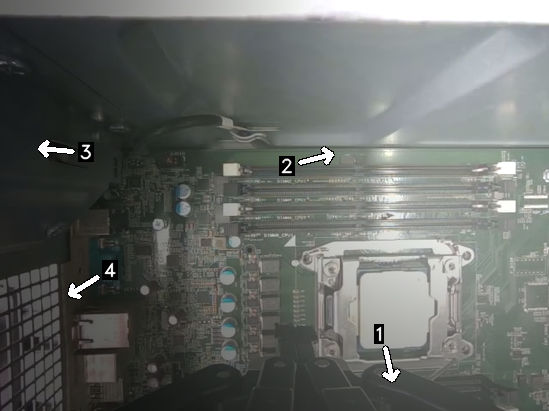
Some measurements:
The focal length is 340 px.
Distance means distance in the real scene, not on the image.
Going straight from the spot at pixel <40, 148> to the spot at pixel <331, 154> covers 14.1 cm.
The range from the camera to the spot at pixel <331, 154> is 19.5 cm.
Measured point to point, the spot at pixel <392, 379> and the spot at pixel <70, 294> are 14.4 cm apart.
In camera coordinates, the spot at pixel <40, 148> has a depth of 9.5 cm.
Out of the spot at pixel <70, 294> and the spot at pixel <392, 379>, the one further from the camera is the spot at pixel <70, 294>.
